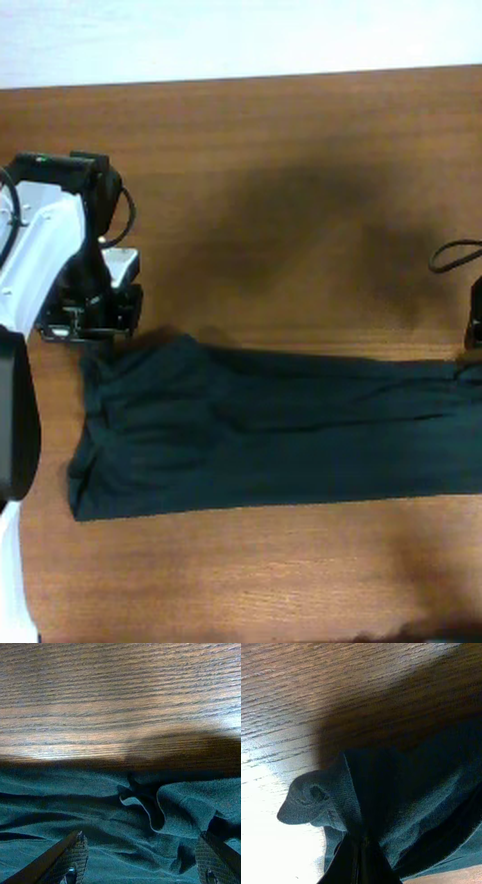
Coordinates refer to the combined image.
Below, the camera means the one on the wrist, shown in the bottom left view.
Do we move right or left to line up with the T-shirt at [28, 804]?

left

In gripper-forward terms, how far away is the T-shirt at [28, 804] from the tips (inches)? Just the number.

2.8

